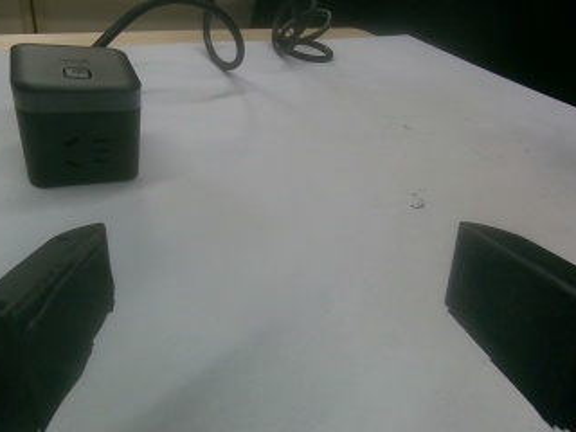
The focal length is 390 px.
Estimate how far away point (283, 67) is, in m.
0.426
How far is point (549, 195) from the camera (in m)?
0.323
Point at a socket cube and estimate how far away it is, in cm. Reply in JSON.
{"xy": [76, 112], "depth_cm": 19.1}
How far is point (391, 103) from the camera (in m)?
0.408
